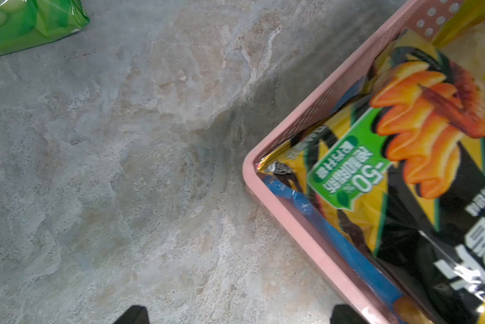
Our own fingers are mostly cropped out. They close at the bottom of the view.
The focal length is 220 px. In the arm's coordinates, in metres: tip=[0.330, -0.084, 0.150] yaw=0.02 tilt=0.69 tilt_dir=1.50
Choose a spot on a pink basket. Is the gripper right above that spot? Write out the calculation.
Pink basket: at (429, 8)
Going straight down, the gripper lands at: (230, 272)
Error right in the picture ≈ 0.227 m
Error up in the picture ≈ 0.274 m
Picture right, in the arm's axes = (cos(yaw), sin(yaw)) = (cos(0.02), sin(0.02)) = (1.000, 0.020)
Picture up, in the arm's axes = (-sin(yaw), cos(yaw)) = (-0.020, 1.000)
Move = error right × picture right + error up × picture up = 0.227 × (1.000, 0.020) + 0.274 × (-0.020, 1.000) = (0.222, 0.279) m
New position = tip + move = (0.330, -0.084) + (0.222, 0.279) = (0.552, 0.195) m
Distance to move = √(0.222² + 0.279²) = 0.357 m
Lined up (within 0.02 m)? 0.357 ≥ 0.02, so no
